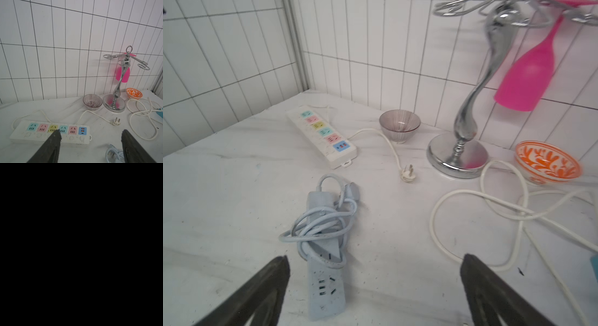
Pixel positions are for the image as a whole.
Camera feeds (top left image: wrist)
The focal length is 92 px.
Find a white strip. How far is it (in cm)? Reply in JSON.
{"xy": [21, 134], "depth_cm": 34.1}
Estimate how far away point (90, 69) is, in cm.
57.3
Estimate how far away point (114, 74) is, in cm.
64.0
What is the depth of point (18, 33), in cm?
38.9
